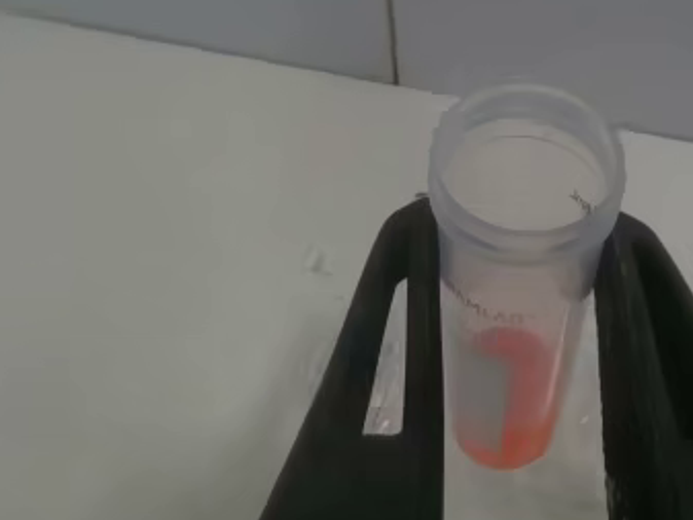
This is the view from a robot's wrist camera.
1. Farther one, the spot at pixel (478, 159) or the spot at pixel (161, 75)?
spot at pixel (161, 75)
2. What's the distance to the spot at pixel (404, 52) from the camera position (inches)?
16.9
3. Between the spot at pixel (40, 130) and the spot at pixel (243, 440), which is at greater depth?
spot at pixel (40, 130)
